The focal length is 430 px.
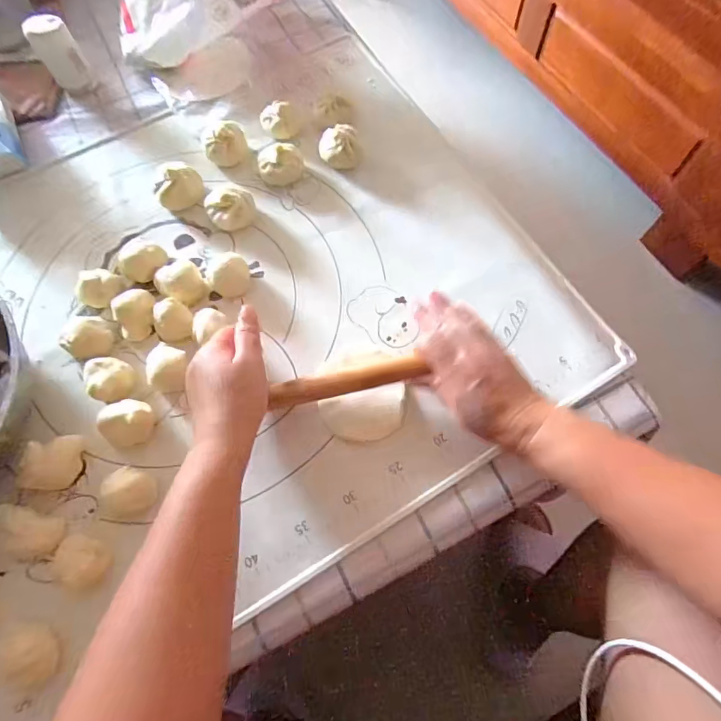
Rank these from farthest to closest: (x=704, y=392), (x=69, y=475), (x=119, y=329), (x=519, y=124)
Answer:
(x=519, y=124), (x=704, y=392), (x=119, y=329), (x=69, y=475)

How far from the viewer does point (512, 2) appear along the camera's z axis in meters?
1.048

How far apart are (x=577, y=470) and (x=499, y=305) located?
0.203 metres

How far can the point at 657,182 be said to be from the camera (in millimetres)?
951

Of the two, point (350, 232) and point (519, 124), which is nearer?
point (350, 232)

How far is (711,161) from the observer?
32.92 inches

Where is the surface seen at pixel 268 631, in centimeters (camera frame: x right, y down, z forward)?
(-7.7, 22.6, 36.2)

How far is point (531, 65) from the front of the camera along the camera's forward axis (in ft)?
3.601

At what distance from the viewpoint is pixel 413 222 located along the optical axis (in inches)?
19.90

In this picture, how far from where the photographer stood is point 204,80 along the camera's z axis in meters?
0.596

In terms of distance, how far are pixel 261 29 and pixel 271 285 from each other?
432 millimetres

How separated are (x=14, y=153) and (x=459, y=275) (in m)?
0.569

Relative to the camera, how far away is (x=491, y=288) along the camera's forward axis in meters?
0.478

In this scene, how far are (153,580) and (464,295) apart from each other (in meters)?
0.380

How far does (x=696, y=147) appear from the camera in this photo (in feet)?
2.777

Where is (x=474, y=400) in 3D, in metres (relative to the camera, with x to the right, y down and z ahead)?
(0.095, 0.033, 0.361)

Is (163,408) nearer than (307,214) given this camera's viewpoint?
Yes

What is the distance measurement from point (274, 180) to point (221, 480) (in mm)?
368

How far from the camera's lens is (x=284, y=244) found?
498 millimetres

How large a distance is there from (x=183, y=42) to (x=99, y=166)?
199mm

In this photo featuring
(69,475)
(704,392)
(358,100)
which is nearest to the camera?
(69,475)

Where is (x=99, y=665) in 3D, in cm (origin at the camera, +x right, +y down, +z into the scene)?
(-14.0, 16.3, 23.2)
